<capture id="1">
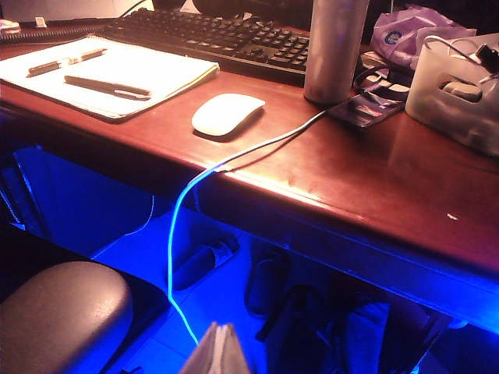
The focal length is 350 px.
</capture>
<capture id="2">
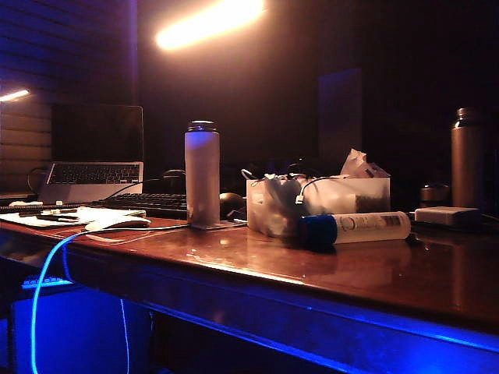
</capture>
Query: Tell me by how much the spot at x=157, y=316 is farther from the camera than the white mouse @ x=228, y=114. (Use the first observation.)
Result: 82 millimetres.
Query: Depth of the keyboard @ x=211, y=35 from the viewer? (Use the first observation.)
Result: 639 millimetres.
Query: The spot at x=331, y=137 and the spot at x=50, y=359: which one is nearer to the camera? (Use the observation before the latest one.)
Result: The spot at x=50, y=359.
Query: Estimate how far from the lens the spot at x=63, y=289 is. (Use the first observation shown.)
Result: 299 millimetres.
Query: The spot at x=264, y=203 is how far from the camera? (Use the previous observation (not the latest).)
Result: 333 millimetres.
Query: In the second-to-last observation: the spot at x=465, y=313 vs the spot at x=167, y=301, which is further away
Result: The spot at x=167, y=301.
